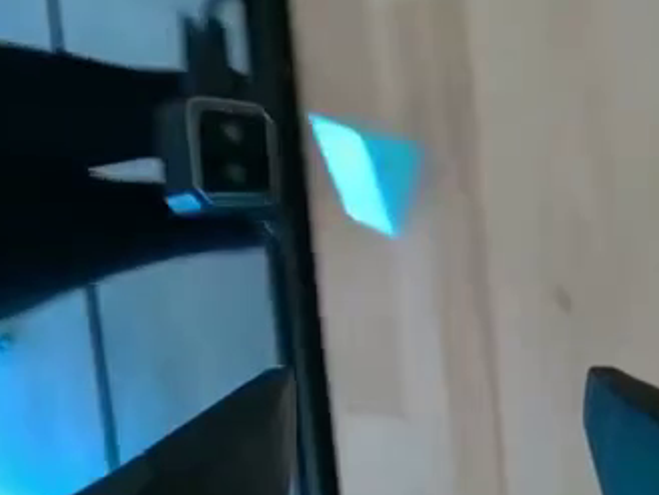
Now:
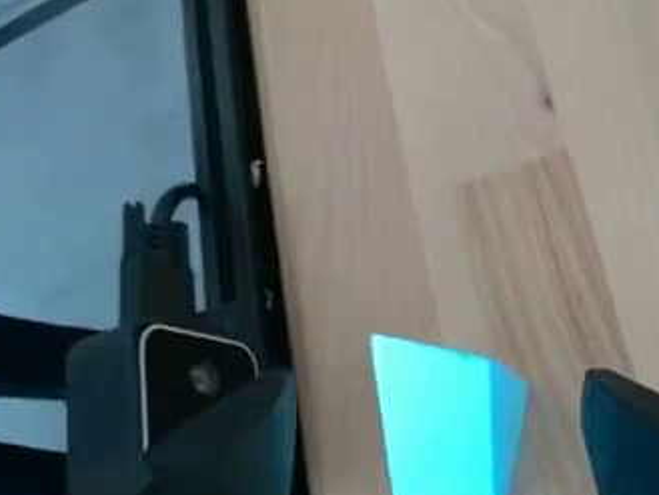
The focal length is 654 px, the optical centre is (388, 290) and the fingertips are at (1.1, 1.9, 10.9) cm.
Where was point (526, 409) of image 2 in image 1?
[420, 170]
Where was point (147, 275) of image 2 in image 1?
[198, 63]
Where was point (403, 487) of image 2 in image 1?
[347, 203]
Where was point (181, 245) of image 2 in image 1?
[223, 41]
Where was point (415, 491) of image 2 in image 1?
[353, 206]
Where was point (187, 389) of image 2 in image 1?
[223, 143]
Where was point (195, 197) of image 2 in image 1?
out of view
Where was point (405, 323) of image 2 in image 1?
[357, 103]
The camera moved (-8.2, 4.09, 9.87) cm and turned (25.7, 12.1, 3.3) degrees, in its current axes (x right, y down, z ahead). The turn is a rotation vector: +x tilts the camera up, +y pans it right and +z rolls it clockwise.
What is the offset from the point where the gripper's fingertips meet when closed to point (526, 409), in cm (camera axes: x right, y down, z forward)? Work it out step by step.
In image 1: (420, 170)
Lens distortion: small
With the camera's turn undone = (420, 170) rotated by (-25.7, -12.1, -3.3) degrees = (279, 473)
Parallax in x = 279 − 526 = -247 px
Pixels from centre = 279 − 388 = -109 px
Depth = (focal length × move right − pixels from centre × move ahead) / parallax = (654 × (-8.2) − (-109) × 9.87) / (-247) = (-5362.8 − (-1075.83)) / (-247) = -4286.97 / (-247) = 17.4 cm
Right of the camera = (x − centre x) × depth / focal length = (526 − 388) × 17.4 / 654 = 3.7 cm
Down from the camera = (y − centre y) × depth / focal length = (409 − 290) × 17.4 / 654 = 3.2 cm
Offset = (right, down, depth) − fingertips = (3.7, 3.2, 17.4) − (1.1, 1.9, 10.9) = (2.6, 1.3, 6.5) cm
Between the fingers? no
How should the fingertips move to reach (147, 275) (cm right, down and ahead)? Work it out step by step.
In image 1: (198, 63)
Lens distortion: small
With the camera's turn undone = (198, 63) rotated by (-25.7, -12.1, -3.3) degrees = (43, 376)
Parallax in x = 43 − 147 = -104 px
Pixels from centre = 43 − 388 = -345 px
Depth = (focal length × move right − pixels from centre × move ahead) / parallax = (654 × (-8.2) − (-345) × 9.87) / (-104) = (-5362.8 − (-3405.15)) / (-104) = -1957.65 / (-104) = 18.8 cm
Right of the camera = (x − centre x) × depth / focal length = (147 − 388) × 18.8 / 654 = -6.9 cm
Down from the camera = (y − centre y) × depth / focal length = (275 − 290) × 18.8 / 654 = -0.4 cm
Offset = (right, down, depth) − fingertips = (-6.9, -0.4, 18.8) − (1.1, 1.9, 10.9) = (-8.0, -2.3, 7.9) cm
Between the fingers? no
